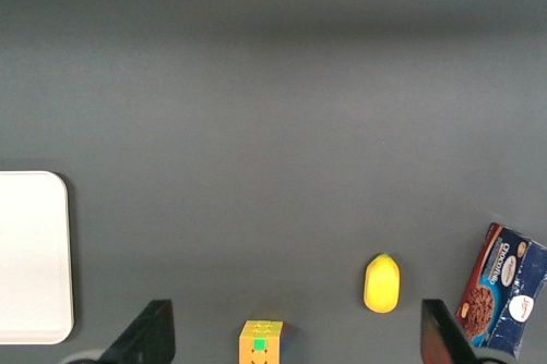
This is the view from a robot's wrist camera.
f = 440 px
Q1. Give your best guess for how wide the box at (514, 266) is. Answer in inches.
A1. roughly 3.5 inches

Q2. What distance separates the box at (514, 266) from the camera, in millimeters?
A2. roughly 530 millimeters

